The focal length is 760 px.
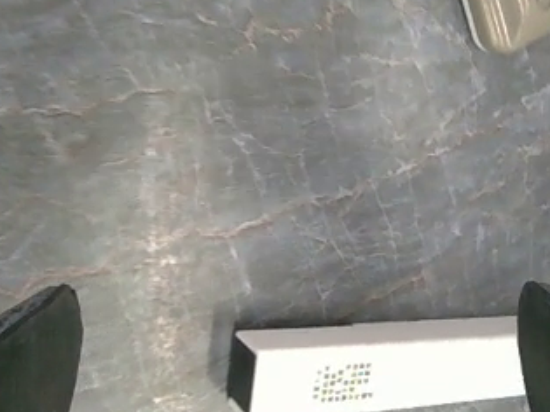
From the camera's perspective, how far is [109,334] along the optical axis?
26.5 centimetres

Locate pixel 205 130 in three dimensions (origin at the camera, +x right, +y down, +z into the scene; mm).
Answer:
(-24, -26, 264)

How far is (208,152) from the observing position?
266 millimetres

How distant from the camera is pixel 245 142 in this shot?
271mm

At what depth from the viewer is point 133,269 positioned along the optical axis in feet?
0.865

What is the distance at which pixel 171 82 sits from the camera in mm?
256

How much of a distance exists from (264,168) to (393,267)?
74 mm

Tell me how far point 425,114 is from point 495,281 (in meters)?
0.088

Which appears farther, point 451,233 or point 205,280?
point 451,233

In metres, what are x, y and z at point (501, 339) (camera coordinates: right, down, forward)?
(0.096, 0.056, 0.313)

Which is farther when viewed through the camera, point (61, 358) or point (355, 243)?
point (355, 243)

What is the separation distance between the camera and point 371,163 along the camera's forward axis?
0.294 metres

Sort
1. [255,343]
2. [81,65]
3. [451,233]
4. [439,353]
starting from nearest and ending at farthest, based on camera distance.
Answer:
[81,65]
[255,343]
[439,353]
[451,233]

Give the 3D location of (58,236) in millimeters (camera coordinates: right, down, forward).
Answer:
(-71, 10, 251)

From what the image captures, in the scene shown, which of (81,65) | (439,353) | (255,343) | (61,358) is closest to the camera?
(61,358)

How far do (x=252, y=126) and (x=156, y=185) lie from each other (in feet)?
0.132

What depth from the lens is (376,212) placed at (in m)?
0.300

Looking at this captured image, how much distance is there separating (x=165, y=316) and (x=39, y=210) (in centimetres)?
5.9

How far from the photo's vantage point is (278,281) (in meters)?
0.289

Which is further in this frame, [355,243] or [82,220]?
[355,243]

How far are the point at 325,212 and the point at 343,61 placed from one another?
5.7cm

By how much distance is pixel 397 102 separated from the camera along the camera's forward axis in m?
0.294
